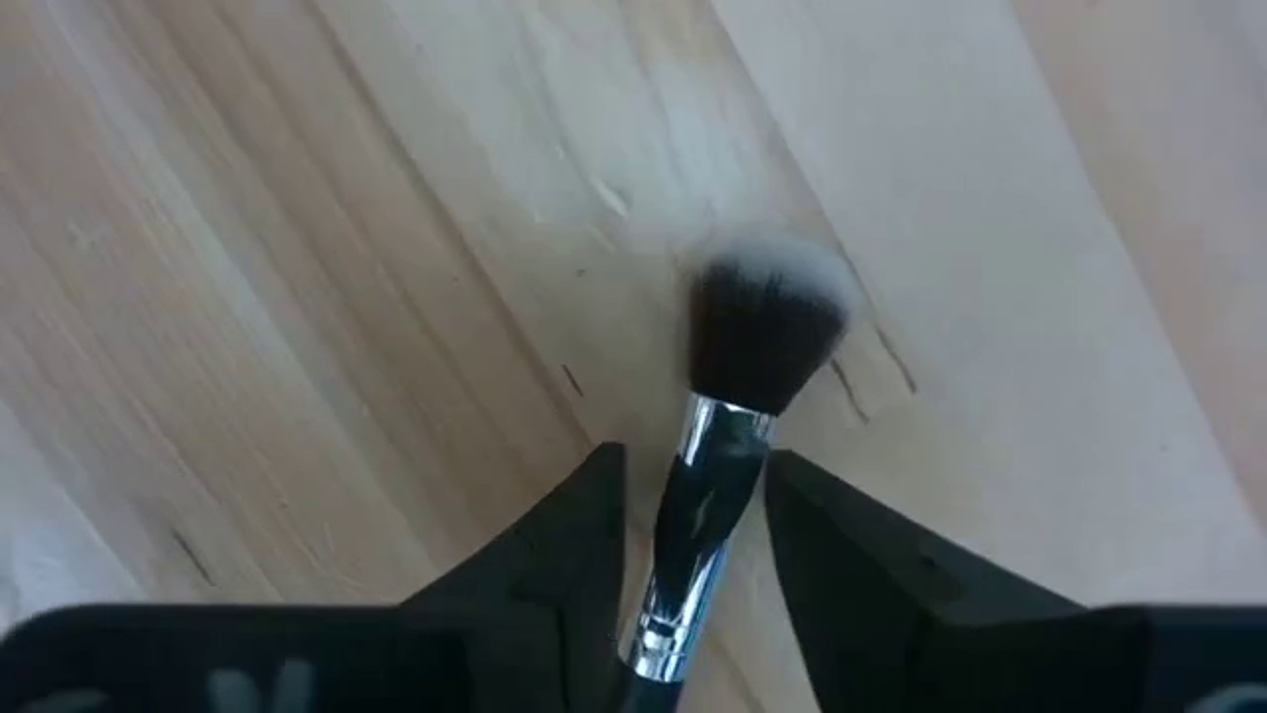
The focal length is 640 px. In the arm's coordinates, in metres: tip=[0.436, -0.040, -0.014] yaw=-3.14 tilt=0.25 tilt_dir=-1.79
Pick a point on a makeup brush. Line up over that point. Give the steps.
Makeup brush: at (737, 405)
Going straight down, the gripper lands at: (697, 468)
Offset right in the image ≈ 0.005 m
Offset up in the image ≈ 0.012 m
Image right, in the arm's axes = (cos(yaw), sin(yaw)) = (cos(-3.14), sin(-3.14)) = (-1.000, -0.002)
Image up, in the arm's axes = (-sin(yaw), cos(yaw)) = (0.002, -1.000)
Move = offset right * image right + offset up * image up = 0.005 * (-1.000, -0.002) + 0.012 * (0.002, -1.000) = (-0.005, -0.012) m
New position = tip + move = (0.436, -0.040) + (-0.005, -0.012) = (0.431, -0.052) m
Length of the move = sqrt((-0.005)^2 + (-0.012)^2) = 0.013 m
Lined up already (within 0.02 m)? 0.013 < 0.02, so yes
